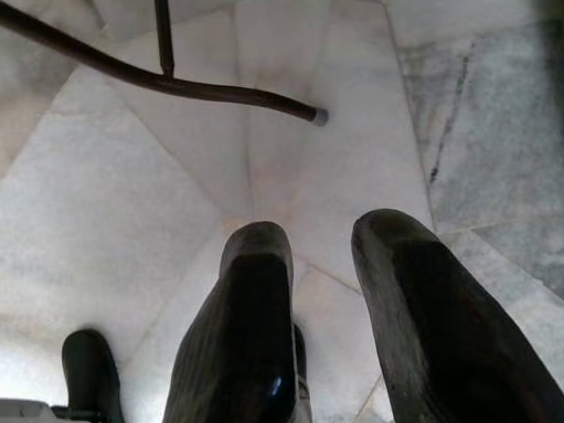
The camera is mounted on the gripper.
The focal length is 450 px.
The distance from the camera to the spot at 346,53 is 0.68 m.
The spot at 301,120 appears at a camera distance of 0.67 m.
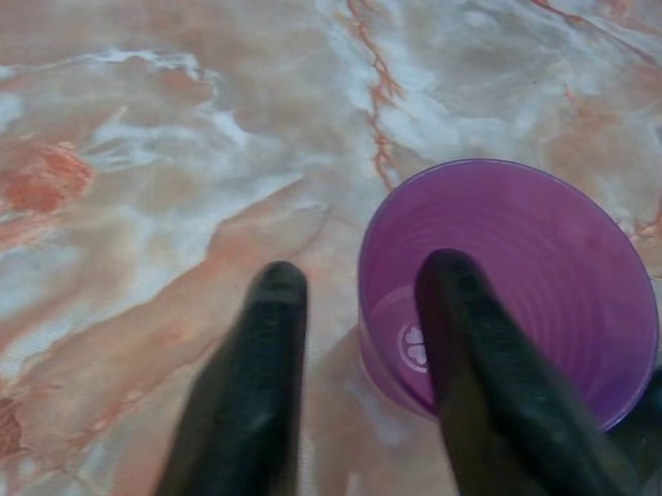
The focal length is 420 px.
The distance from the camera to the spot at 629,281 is 0.11 m.
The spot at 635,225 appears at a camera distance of 0.25 m.
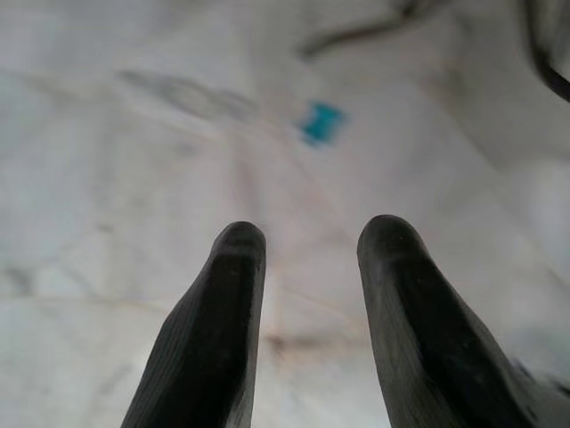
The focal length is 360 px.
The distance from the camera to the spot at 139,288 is 0.76 m.
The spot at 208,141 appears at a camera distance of 0.79 m.
